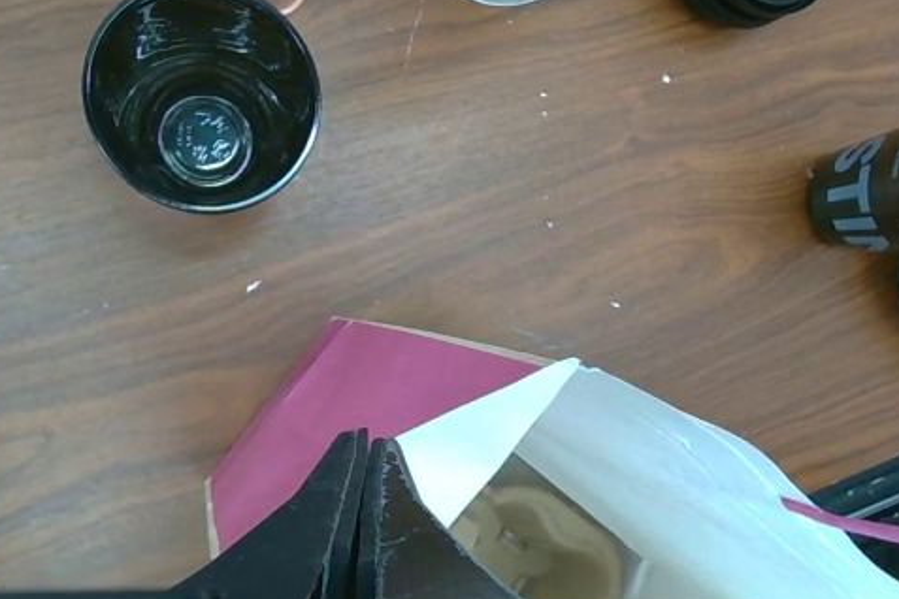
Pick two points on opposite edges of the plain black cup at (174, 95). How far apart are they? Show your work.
Real size ≈ 8.8 cm
Edges: (81, 95), (319, 95)
Size in pixels = 319 - 81 = 238 px
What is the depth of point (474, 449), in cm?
14.7
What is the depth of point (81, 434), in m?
0.368
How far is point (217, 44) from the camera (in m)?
0.321
